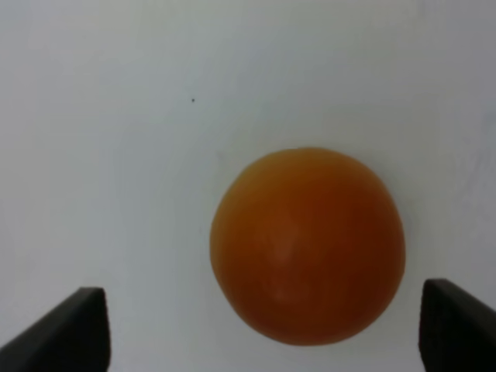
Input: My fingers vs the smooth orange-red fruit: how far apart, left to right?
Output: 1.3 cm right
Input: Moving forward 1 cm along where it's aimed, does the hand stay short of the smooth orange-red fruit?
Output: Yes
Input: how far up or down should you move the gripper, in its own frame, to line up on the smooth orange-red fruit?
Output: 0.8 cm up
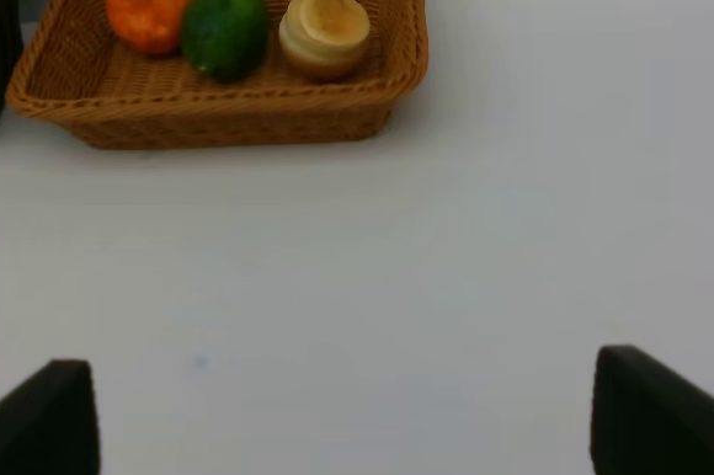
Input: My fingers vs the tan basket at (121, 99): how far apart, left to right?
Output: 13.6 cm left
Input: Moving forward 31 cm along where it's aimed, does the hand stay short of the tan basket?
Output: Yes
